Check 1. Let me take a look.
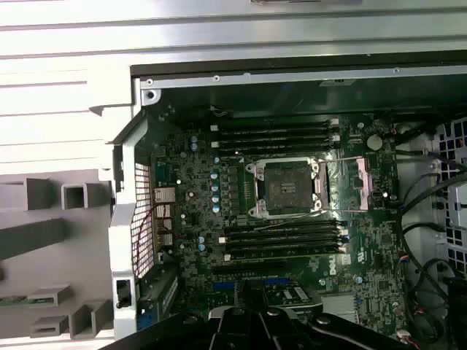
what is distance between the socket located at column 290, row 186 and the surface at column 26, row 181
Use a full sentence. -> The distance separating the socket located at column 290, row 186 and the surface at column 26, row 181 is roughly 31.4 centimetres.
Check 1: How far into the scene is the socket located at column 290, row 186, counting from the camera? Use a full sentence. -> The estimated depth of the socket located at column 290, row 186 from the camera is 36.2 centimetres.
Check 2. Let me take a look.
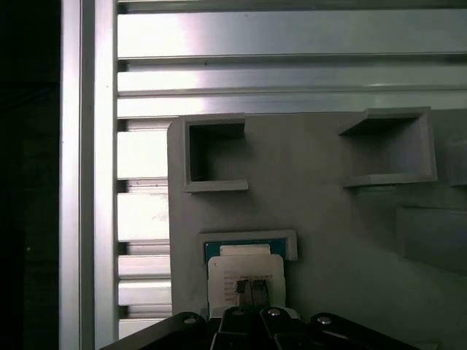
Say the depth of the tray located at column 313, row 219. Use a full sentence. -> The camera depth at the tray located at column 313, row 219 is 17.9 centimetres.
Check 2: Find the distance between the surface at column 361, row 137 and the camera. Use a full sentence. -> Looking through the camera, the surface at column 361, row 137 is about 18.1 centimetres away.
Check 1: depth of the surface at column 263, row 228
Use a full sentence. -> Relative to the camera, the surface at column 263, row 228 sits at a depth of 35.9 centimetres.
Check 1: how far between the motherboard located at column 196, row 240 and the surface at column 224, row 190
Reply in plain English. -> Straight-line distance, the motherboard located at column 196, row 240 to the surface at column 224, row 190: 7.2 centimetres.
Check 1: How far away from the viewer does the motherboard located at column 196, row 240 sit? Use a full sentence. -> Seen from the camera, the motherboard located at column 196, row 240 lies at a depth of 35.9 centimetres.
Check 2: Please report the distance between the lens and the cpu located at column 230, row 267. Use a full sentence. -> The estimated depth of the cpu located at column 230, row 267 from the camera is 16.3 centimetres.
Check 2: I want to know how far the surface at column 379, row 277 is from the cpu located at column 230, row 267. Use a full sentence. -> From the surface at column 379, row 277 to the cpu located at column 230, row 267 it is 9.4 centimetres.
